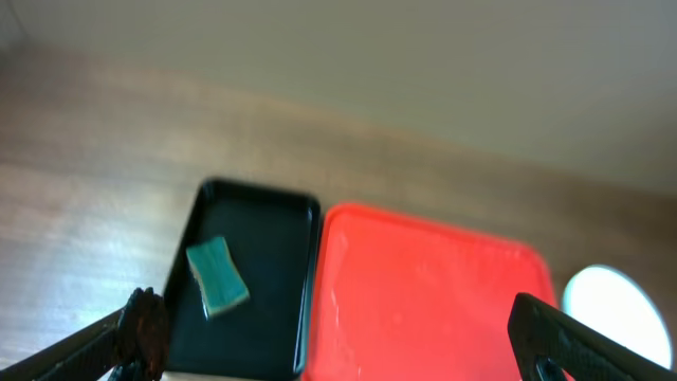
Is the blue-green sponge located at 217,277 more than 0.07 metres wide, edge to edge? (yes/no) No
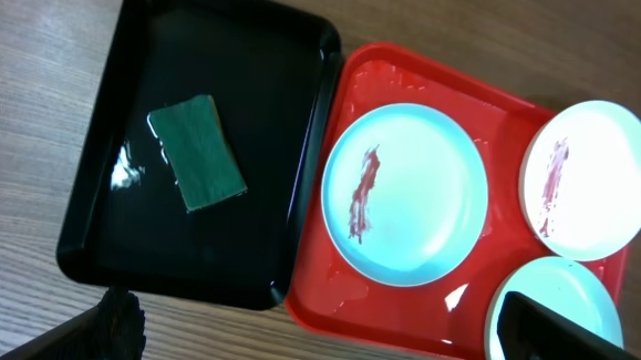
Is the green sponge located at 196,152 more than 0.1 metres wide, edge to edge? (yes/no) No
